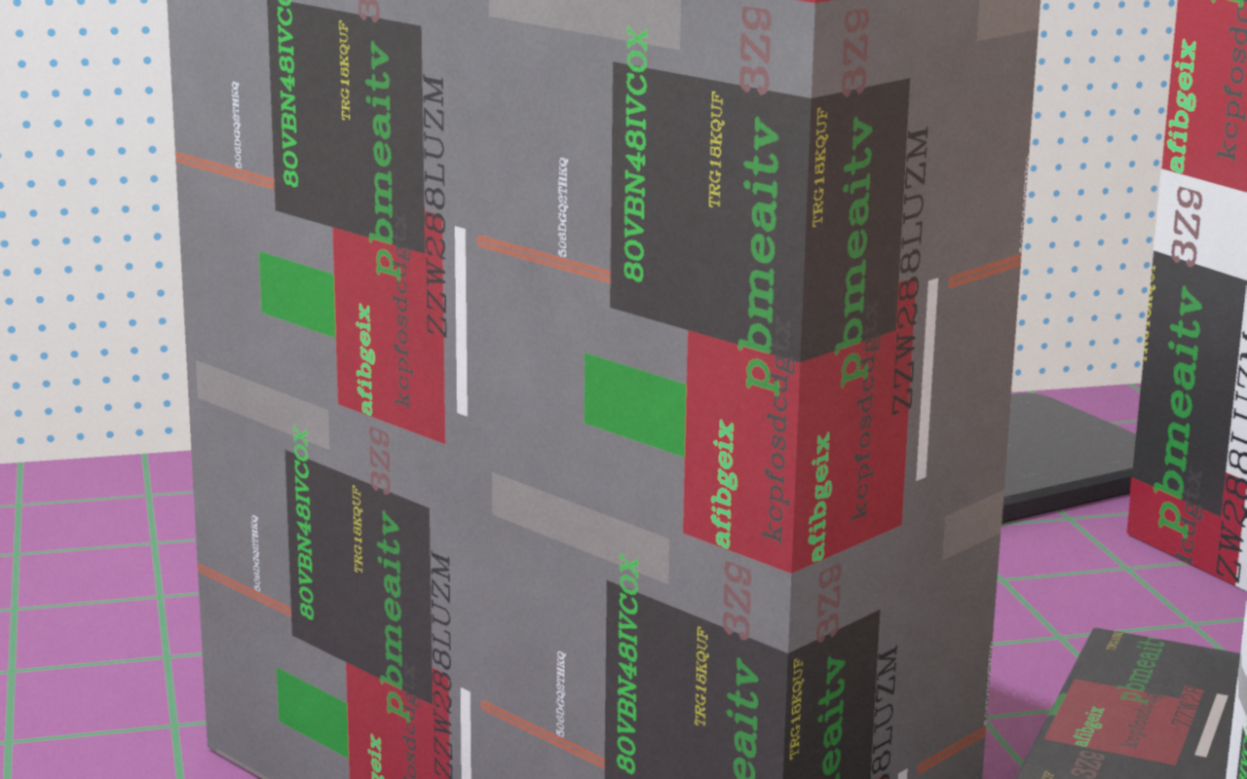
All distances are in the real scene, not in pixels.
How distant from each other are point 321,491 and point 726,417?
0.384 ft

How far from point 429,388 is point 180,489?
0.26 meters

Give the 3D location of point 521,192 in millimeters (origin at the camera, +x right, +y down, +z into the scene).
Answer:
(-18, -35, 381)

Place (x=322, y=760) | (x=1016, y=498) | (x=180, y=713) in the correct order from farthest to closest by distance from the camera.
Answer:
(x=1016, y=498), (x=180, y=713), (x=322, y=760)

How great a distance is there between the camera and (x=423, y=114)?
0.39 meters

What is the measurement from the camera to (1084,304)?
110.6cm

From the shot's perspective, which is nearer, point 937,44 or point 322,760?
point 937,44

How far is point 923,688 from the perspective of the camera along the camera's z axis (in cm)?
39.4

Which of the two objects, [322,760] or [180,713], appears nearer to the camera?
[322,760]

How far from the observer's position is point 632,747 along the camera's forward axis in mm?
393

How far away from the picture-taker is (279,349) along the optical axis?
0.44m

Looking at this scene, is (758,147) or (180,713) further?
(180,713)

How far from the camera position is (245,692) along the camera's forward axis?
48.1 cm

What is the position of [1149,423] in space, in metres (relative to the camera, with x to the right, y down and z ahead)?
(0.149, 0.010, 0.612)

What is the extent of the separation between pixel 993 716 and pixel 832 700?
0.515 ft

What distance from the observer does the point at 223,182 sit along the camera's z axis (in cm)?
44.3

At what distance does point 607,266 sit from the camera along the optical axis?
0.37 metres

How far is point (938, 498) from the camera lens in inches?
15.08

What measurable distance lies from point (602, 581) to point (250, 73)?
126mm

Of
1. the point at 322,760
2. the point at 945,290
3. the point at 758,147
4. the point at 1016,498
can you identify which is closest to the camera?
the point at 758,147

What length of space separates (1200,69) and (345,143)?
0.870 feet

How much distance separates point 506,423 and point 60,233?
621mm

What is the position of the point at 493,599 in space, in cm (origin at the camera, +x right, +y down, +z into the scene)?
(-2.5, 4.0, 41.2)
